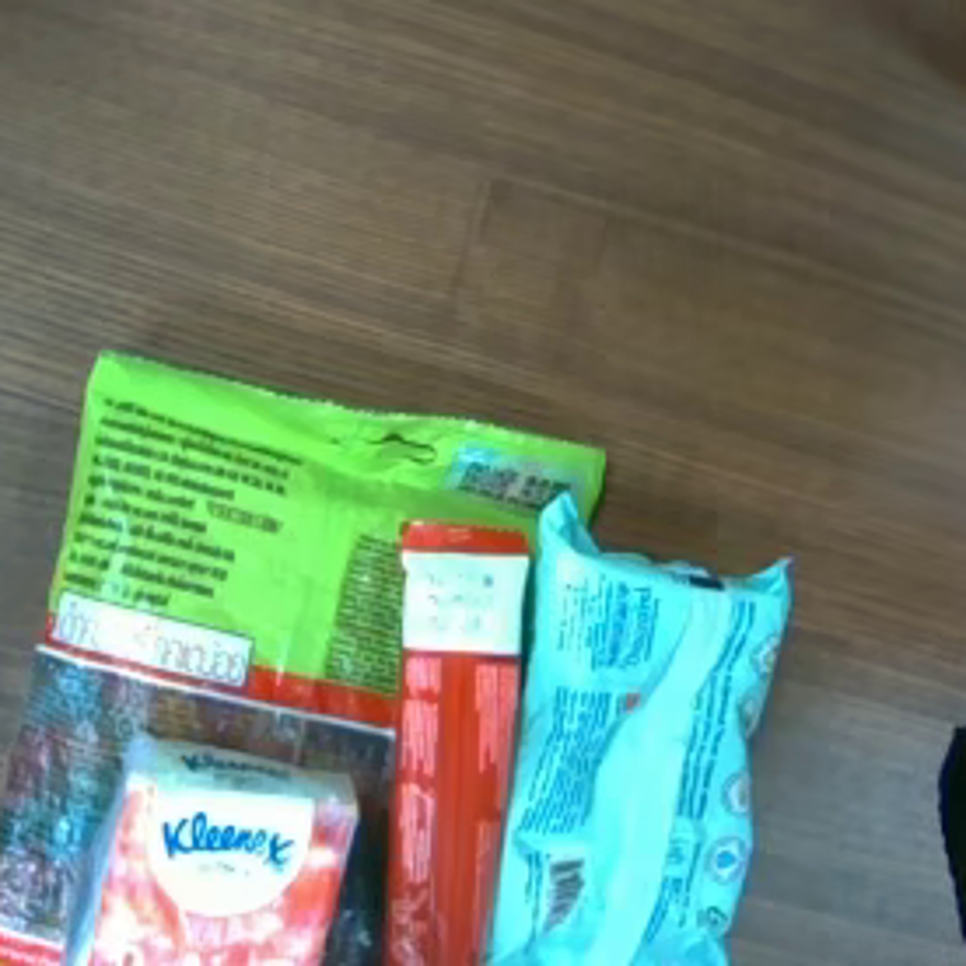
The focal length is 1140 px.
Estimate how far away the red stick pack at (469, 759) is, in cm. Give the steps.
Real span: about 2.8 cm
Edge pixels: (401, 757), (513, 761)
Span in pixels = sqrt((513 - 401)^2 + (761 - 757)^2) = 112 px
Distance from the camera = focal length * real span / span in pixels = 1140 * 2.8 / 112 = 28.5 cm
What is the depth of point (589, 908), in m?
0.293
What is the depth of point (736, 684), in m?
0.298
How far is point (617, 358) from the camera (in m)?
0.334
